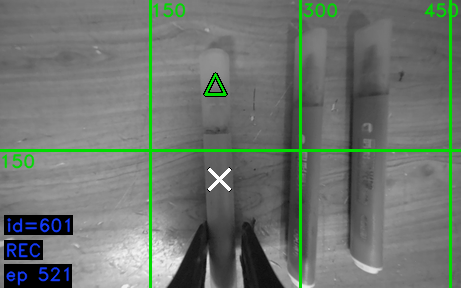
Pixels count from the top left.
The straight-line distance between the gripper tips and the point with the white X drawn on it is 3 cm.
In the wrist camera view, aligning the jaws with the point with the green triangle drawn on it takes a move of 0 cm to the left and 7 cm up.
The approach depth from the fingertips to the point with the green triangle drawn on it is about 3 cm.
